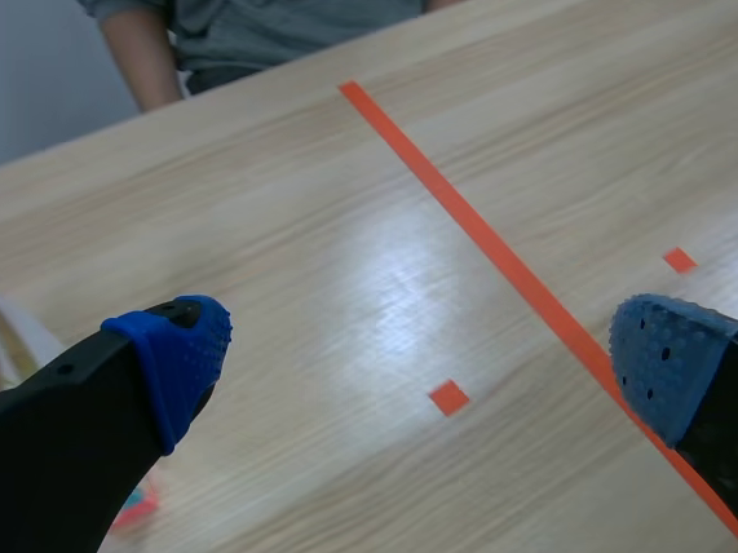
Can you see whether the surface at (x=208, y=326) or the surface at (x=88, y=98) is farther from the camera?
the surface at (x=88, y=98)
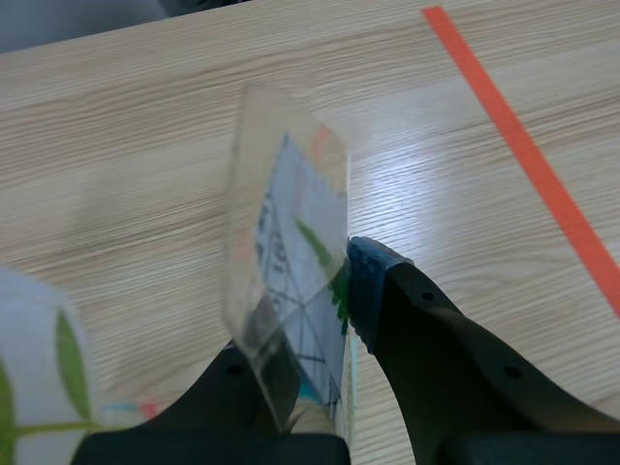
Can you see whether the surface at (x=412, y=157) or the surface at (x=503, y=32) is farther from the camera?
the surface at (x=503, y=32)
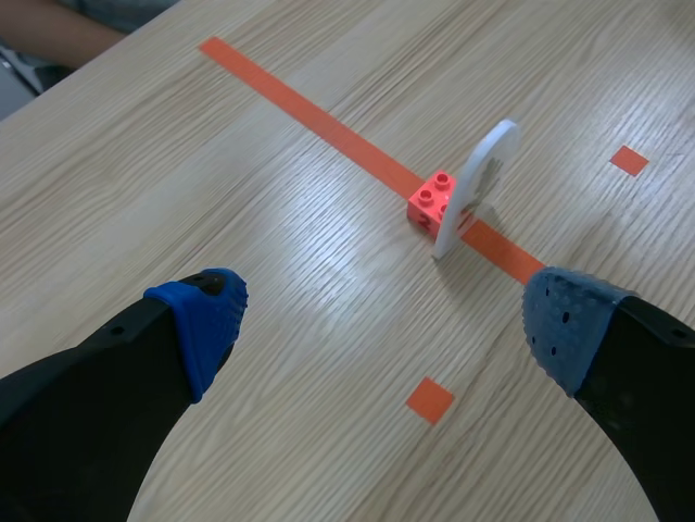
Can you see whether the red brick near (x=433, y=203) or the card near (x=475, y=187) is farther from the camera?
the red brick
